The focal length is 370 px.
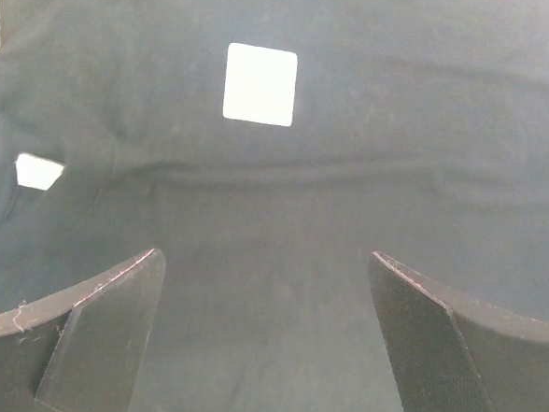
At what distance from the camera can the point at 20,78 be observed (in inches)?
8.88

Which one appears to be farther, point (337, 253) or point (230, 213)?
point (337, 253)

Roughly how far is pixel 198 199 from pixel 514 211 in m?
0.27

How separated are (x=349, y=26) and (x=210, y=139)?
13.6cm

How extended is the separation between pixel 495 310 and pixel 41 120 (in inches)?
10.21

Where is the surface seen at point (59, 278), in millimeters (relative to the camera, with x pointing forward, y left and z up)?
(235, 142, -48)

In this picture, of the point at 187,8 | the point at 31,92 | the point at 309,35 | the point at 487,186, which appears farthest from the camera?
the point at 487,186

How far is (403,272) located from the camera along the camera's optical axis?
116 millimetres

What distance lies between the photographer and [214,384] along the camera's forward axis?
0.26 metres

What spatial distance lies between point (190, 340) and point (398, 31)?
0.28 meters

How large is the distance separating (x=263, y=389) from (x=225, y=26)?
0.27 meters

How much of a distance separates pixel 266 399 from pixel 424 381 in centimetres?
21.0

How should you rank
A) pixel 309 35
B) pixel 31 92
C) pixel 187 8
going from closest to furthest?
1. pixel 31 92
2. pixel 187 8
3. pixel 309 35

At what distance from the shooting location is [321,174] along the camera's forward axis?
10.92 inches

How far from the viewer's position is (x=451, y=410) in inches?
3.21

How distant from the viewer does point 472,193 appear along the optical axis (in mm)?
312

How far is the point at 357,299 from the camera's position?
0.29m

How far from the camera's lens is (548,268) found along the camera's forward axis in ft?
1.10

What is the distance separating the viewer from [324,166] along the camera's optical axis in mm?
278

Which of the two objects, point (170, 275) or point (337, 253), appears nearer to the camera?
point (170, 275)

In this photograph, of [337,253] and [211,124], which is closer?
[211,124]

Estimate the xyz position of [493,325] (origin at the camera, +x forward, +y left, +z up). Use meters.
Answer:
(0.074, -0.045, -0.024)

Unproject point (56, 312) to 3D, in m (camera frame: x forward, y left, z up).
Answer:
(0.081, 0.050, -0.024)
